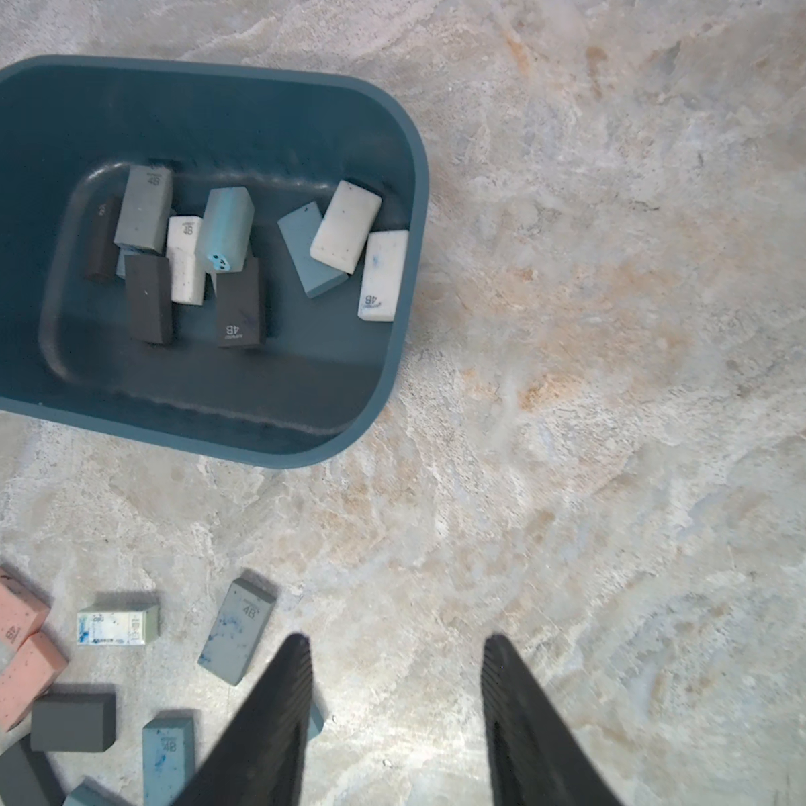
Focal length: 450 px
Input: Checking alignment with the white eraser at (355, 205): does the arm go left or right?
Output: Left.
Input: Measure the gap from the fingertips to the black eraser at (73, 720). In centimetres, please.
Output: About 25.8cm.
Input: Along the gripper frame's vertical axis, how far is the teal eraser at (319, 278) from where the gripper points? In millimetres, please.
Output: Up: 34mm.
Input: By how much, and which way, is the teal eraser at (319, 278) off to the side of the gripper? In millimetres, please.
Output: Left: 47mm.
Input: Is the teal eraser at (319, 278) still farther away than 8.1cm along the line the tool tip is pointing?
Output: Yes.
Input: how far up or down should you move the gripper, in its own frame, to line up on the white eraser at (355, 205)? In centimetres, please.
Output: Up: 6.7cm.
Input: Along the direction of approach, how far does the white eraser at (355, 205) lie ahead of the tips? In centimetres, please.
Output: About 20.2cm.
